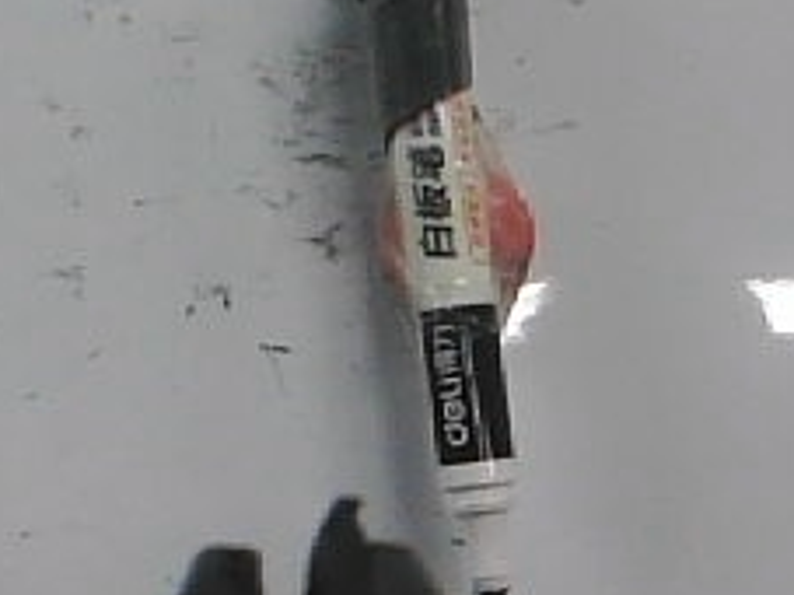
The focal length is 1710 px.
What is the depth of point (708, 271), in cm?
33.2
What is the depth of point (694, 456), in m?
0.328
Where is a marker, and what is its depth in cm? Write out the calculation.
Pixel: (463, 232)
Opposite edges: (392, 268), (529, 238)
Size in pixels = sqrt((529 - 392)**2 + (268 - 238)**2) = 140 px
Physical size ~ 2.6 cm
Depth = focal length * physical size / size in pixels = 1710 * 2.6 / 140 = 31.8 cm
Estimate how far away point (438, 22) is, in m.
0.310
